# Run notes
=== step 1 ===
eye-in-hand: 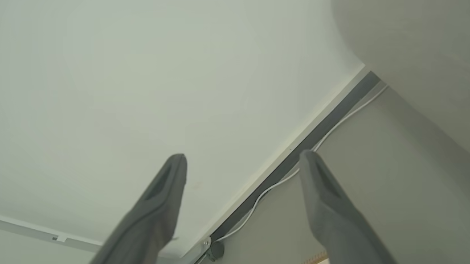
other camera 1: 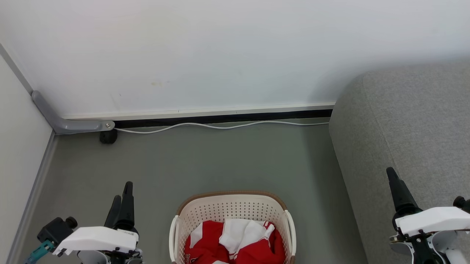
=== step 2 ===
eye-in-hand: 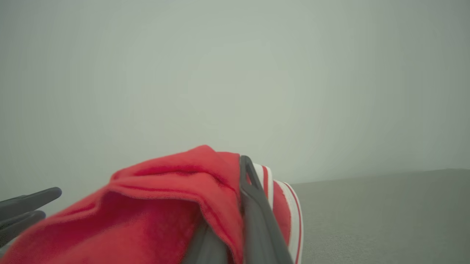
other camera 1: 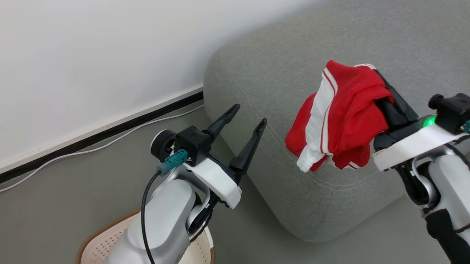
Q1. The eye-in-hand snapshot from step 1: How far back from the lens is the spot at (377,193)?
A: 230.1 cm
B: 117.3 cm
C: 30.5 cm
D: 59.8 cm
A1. D

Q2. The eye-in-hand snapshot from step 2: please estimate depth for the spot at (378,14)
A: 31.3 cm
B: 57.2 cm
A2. B

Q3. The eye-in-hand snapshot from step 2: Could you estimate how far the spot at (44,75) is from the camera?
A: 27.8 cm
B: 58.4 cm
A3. B

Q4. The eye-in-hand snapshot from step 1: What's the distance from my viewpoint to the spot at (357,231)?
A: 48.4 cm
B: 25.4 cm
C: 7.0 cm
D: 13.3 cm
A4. C

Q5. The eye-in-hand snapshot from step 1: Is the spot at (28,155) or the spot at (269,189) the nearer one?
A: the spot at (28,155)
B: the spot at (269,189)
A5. A

